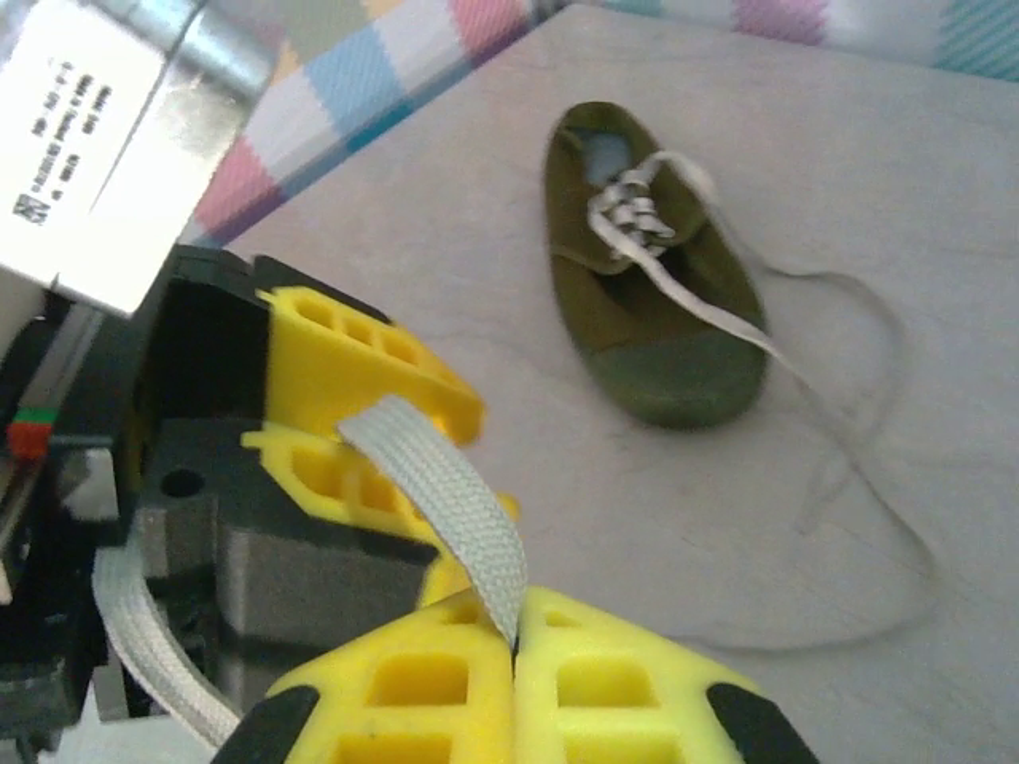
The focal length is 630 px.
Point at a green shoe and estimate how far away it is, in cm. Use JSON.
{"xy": [671, 366], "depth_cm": 30.3}
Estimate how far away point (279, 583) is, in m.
0.098
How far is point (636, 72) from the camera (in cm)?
55.1
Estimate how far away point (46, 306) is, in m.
0.122
